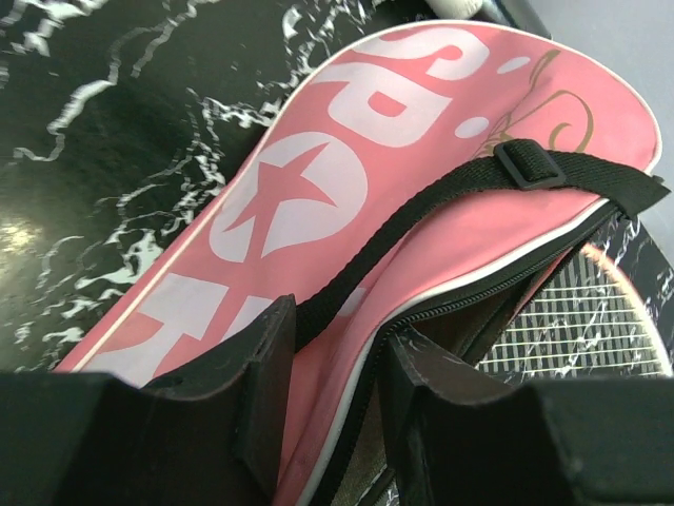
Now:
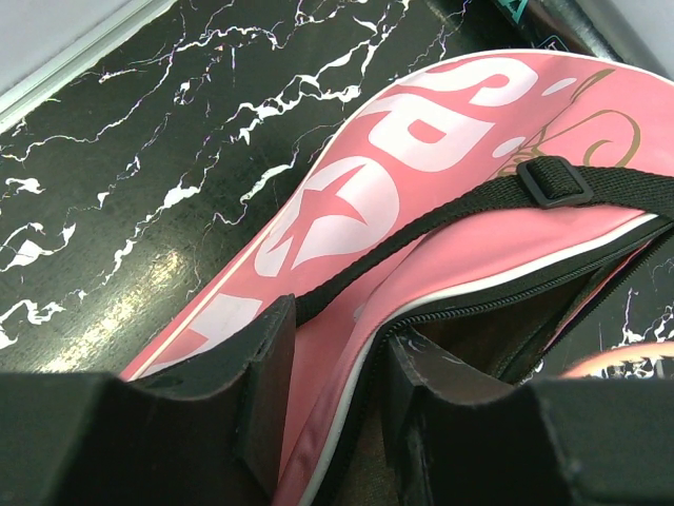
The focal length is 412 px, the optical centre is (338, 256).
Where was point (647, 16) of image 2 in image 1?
out of view
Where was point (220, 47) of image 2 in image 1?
out of view
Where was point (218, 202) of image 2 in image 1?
[19, 135]
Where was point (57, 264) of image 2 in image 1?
out of view
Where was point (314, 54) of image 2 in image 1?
out of view
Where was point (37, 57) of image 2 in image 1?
out of view
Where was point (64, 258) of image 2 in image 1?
out of view
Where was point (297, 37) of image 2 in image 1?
out of view
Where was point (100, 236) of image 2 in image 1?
out of view
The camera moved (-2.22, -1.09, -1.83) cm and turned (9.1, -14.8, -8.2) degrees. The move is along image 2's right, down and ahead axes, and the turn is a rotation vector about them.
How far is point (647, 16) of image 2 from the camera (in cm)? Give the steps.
Same point in image 1: out of view, so can't triangulate
Estimated depth ≈ 36.5 cm
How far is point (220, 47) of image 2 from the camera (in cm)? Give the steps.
Same point in image 1: out of view, so can't triangulate
Estimated depth ≈ 32.3 cm
